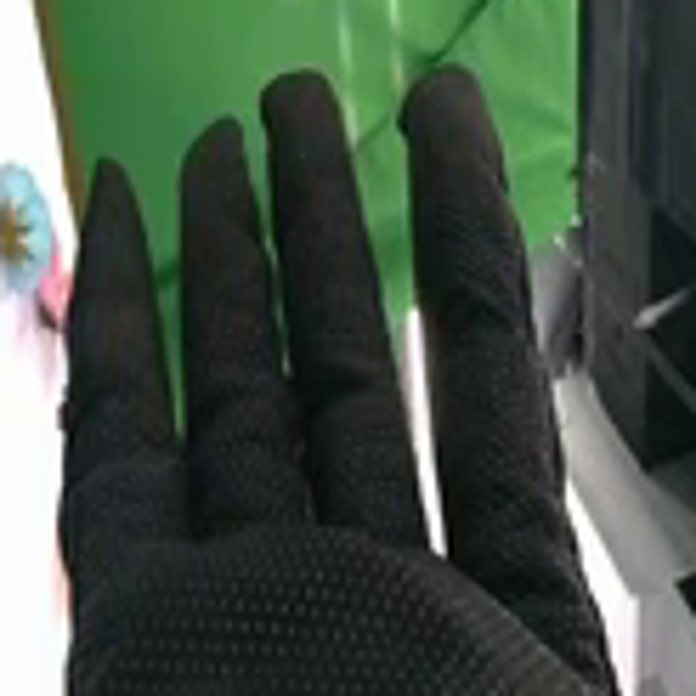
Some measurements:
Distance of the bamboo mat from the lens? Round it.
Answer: bamboo mat not found
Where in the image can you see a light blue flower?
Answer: 19,229
